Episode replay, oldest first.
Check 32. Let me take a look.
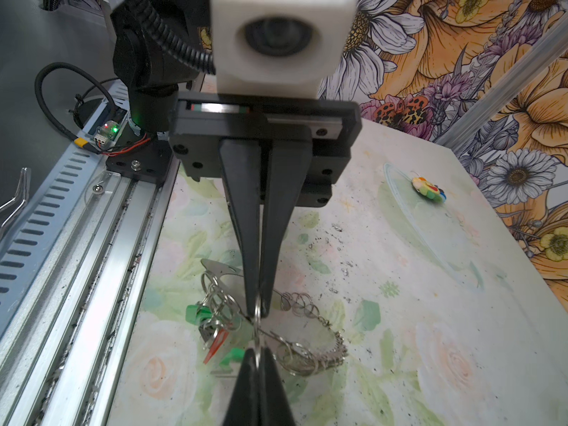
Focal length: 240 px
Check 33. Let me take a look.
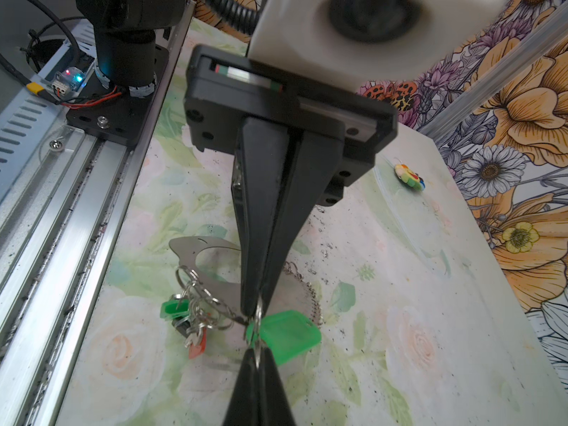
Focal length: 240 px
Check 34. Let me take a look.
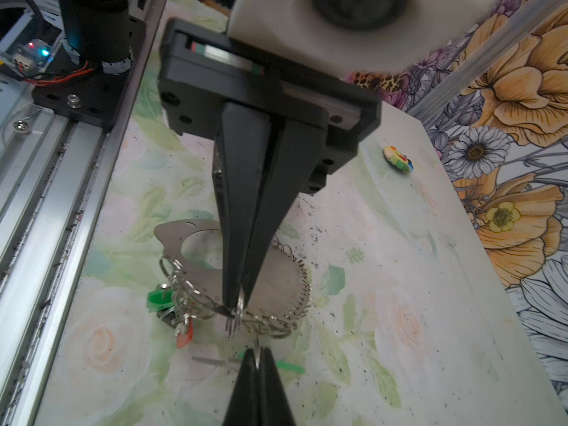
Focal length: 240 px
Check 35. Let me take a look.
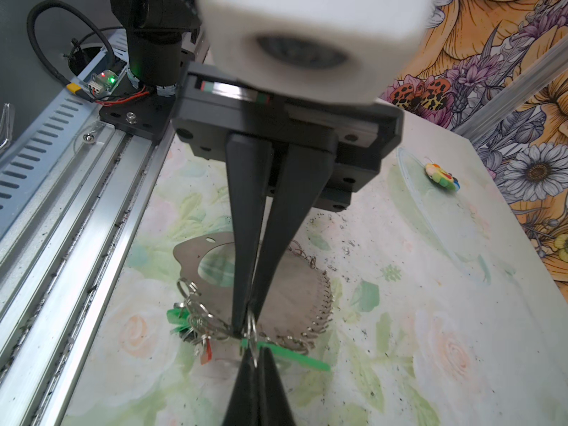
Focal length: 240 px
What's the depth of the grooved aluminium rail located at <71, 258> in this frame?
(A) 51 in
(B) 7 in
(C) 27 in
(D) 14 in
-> B
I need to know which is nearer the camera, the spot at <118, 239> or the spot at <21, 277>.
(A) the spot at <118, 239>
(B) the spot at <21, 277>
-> B
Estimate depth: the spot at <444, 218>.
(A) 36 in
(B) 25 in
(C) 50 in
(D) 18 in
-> D
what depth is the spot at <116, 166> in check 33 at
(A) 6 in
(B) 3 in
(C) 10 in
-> C
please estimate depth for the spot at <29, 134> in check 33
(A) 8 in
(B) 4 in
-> A
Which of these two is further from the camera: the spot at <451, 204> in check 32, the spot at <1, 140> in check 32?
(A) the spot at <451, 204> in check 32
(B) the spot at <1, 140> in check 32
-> A
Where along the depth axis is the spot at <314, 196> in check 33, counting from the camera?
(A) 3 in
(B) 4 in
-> B
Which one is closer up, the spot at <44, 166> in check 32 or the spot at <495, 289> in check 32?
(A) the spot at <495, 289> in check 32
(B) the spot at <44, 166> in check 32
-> B
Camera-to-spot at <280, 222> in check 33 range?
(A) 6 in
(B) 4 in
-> B
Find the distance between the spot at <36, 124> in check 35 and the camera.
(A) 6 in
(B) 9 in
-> B
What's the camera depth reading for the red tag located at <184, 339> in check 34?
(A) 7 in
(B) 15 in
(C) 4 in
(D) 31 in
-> A
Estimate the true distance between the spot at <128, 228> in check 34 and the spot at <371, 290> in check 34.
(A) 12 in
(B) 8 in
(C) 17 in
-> A
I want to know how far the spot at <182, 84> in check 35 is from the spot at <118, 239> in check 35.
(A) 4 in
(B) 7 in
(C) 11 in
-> B
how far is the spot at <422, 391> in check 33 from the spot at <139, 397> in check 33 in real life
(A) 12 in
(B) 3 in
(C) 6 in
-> A
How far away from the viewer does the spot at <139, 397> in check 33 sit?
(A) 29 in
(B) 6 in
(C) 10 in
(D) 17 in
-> B
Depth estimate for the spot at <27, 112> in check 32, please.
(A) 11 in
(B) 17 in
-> A
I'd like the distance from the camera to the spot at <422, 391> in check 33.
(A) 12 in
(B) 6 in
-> A
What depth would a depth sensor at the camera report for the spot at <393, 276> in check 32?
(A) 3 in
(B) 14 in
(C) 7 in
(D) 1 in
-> B
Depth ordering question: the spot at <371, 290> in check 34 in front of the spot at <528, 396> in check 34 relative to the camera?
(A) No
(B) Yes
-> B
